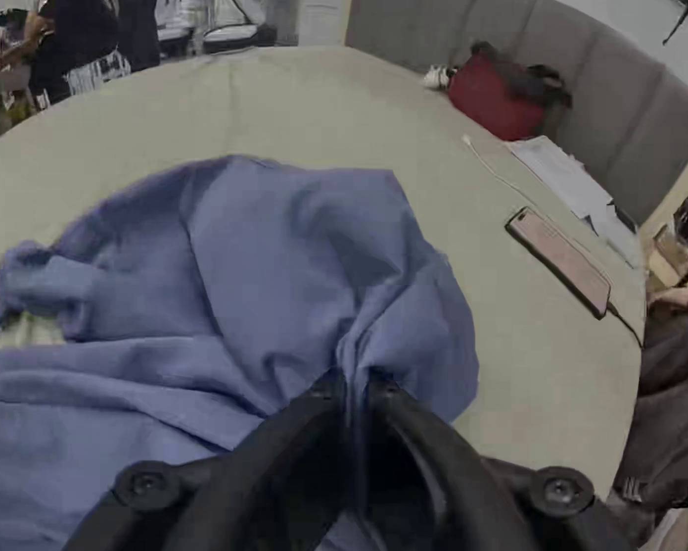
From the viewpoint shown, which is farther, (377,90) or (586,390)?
(377,90)

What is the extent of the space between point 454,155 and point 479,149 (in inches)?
3.22

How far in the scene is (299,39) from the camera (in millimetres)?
2174

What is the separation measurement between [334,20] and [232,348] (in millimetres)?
3302

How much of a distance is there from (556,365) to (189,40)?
4.02 meters

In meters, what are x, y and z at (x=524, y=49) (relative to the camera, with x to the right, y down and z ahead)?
(0.412, -0.511, 0.411)

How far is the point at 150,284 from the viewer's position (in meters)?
0.17

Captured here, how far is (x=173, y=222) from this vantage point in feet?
0.62

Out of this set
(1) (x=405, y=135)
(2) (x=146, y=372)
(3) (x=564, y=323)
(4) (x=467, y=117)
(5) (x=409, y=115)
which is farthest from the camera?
(4) (x=467, y=117)

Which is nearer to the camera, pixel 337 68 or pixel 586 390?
pixel 586 390

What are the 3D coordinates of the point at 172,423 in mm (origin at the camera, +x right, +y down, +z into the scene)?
(-91, 80, 120)

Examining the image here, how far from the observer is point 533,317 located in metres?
0.22

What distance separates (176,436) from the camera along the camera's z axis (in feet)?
0.39

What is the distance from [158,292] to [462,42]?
2.715ft

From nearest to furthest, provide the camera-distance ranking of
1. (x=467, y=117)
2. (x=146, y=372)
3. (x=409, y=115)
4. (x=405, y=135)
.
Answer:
(x=146, y=372) < (x=405, y=135) < (x=409, y=115) < (x=467, y=117)

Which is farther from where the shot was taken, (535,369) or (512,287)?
(512,287)

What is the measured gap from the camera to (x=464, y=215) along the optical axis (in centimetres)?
29.0

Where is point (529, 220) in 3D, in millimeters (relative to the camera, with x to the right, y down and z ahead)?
(236, -67, 302)

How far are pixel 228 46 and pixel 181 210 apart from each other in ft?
8.97

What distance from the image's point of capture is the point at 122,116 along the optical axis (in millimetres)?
331

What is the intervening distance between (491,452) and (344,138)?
37.5 cm

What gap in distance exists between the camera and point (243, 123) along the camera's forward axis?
337 millimetres

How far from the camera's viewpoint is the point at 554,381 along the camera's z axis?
0.609ft
